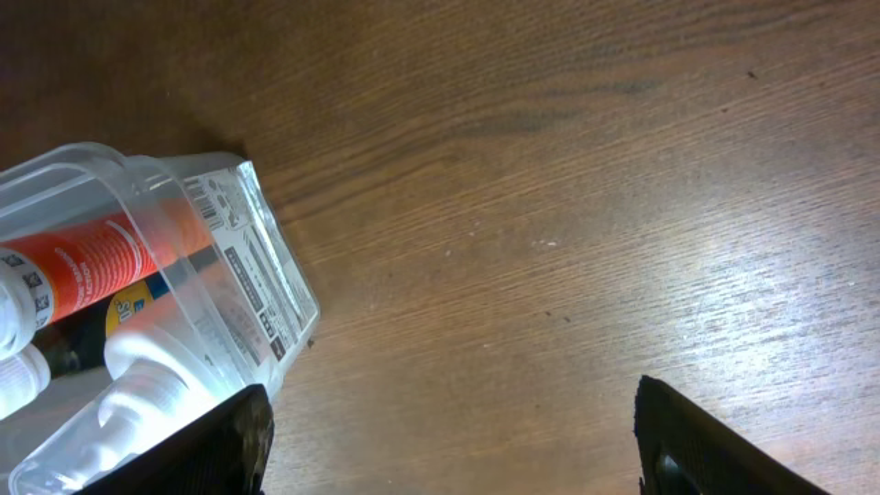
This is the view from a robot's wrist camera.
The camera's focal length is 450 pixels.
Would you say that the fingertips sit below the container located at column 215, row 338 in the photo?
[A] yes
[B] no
A

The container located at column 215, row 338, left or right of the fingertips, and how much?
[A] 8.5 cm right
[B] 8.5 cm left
B

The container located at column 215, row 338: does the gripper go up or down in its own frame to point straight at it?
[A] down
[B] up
A

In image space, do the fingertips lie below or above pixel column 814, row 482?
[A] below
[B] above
B

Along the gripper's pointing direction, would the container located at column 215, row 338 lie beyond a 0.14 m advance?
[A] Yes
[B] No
B

